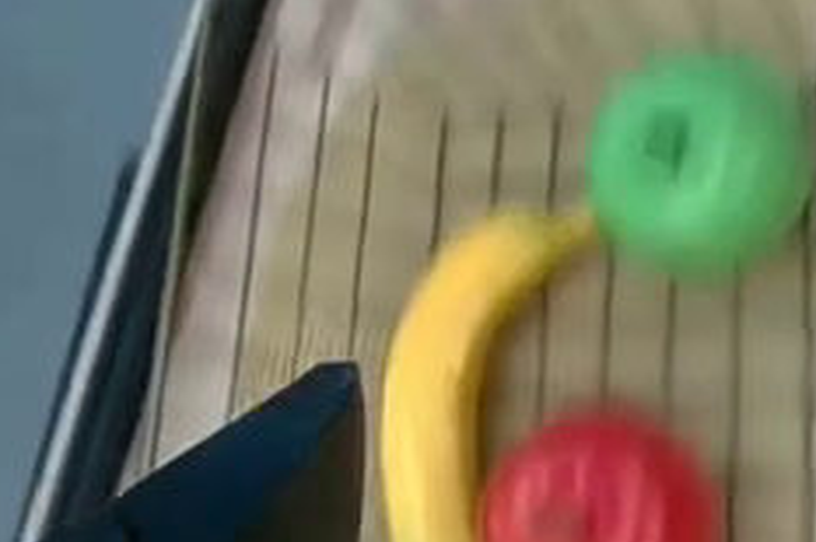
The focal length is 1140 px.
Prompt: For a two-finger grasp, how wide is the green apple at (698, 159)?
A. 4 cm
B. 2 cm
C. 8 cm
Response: C.

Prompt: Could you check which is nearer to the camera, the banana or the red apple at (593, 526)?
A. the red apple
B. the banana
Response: A.

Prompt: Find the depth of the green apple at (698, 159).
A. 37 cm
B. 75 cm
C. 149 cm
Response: A.

